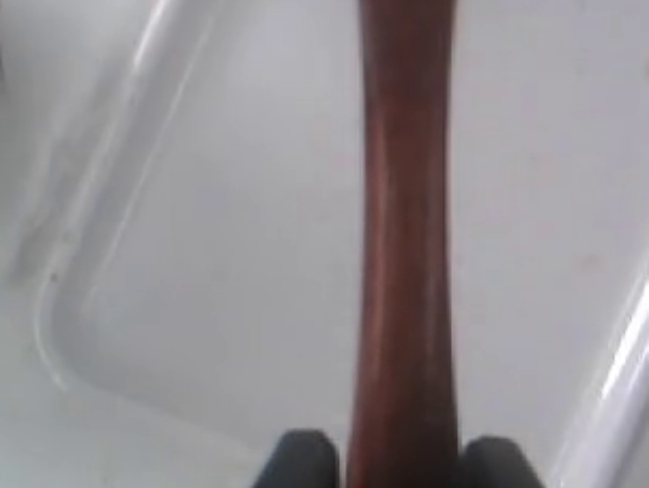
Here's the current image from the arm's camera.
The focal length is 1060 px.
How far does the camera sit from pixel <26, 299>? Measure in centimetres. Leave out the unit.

35.4

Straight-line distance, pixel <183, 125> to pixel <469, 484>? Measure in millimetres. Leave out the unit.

269

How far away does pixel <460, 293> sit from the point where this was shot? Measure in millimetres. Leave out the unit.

352

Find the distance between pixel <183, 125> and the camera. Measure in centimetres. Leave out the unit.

35.7

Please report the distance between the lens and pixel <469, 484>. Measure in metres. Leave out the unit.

0.102

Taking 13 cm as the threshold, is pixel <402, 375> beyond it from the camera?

No.

